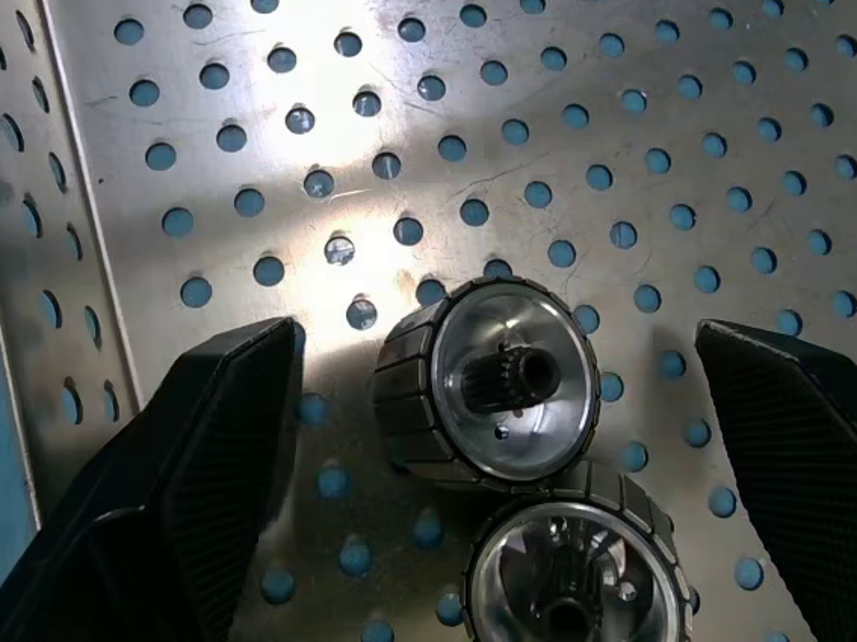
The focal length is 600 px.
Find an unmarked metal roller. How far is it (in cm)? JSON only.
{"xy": [487, 381], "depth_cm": 8.9}
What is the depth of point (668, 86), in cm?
13.6
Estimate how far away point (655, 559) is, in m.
0.090
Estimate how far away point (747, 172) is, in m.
0.134
